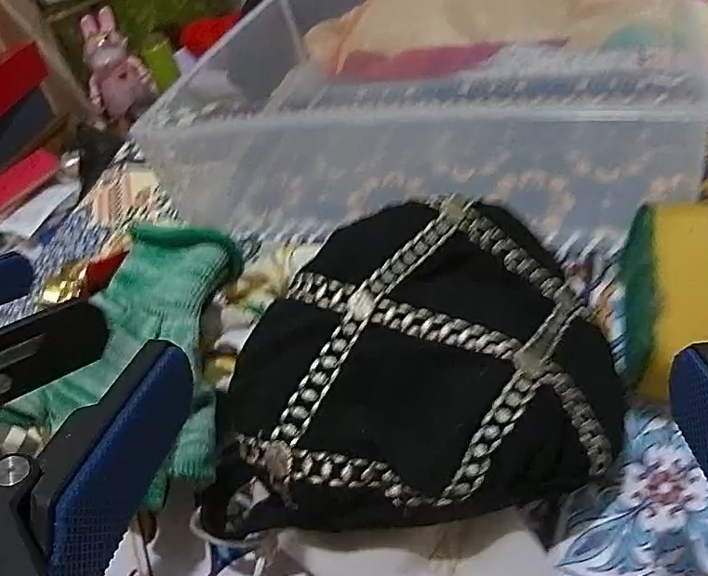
Distance of the spot at pixel 218,167 from the lens (mm)? Answer in a sentence. Answer: Looking through the camera, the spot at pixel 218,167 is about 260 millimetres away.
Say whether the spot at pixel 407,48 sits closer to the lens than the spot at pixel 253,470 does. (Y/N) Answer: N
The spot at pixel 396,25 vs the spot at pixel 677,242, which is nearer the lens? Answer in a sentence. Answer: Measured from the camera, the closer of the spot at pixel 396,25 and the spot at pixel 677,242 is the spot at pixel 677,242.
